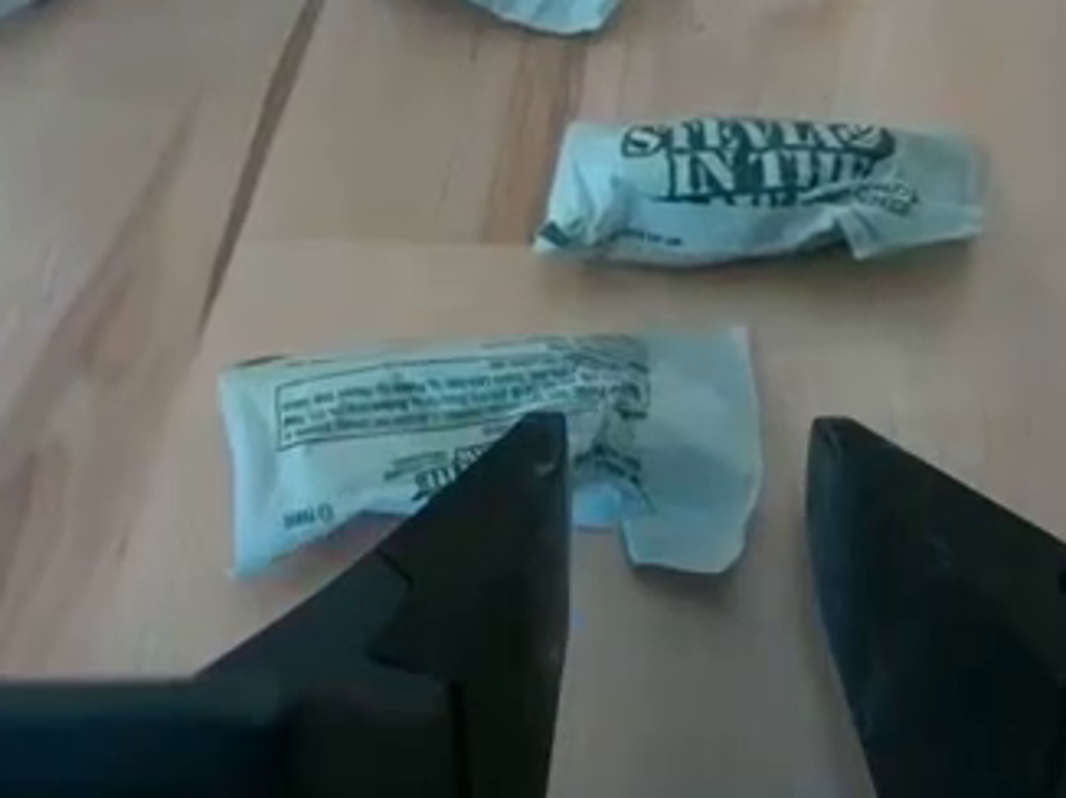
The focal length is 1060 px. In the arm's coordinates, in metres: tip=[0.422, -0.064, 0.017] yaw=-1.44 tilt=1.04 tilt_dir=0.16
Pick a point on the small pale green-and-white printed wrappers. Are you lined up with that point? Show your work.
Small pale green-and-white printed wrappers: pixel (756, 191)
Going straight down, the gripper lands at: (692, 462)
Offset right in the picture ≈ 0.009 m
Offset up in the picture ≈ 0.031 m
Picture right, in the arm's axes = (cos(yaw), sin(yaw)) = (cos(-1.44), sin(-1.44)) = (0.130, -0.991)
Picture up, in the arm's axes = (-sin(yaw), cos(yaw)) = (0.991, 0.130)
Move = offset right × picture right + offset up × picture up = 0.009 × (0.130, -0.991) + 0.031 × (0.991, 0.130) = (0.032, -0.005) m
New position = tip + move = (0.422, -0.064) + (0.032, -0.005) = (0.454, -0.069) m
Length of the move = √(0.032² + (-0.005)²) = 0.032 m
Lined up (within 0.02 m)? 0.032 ≥ 0.02, so no
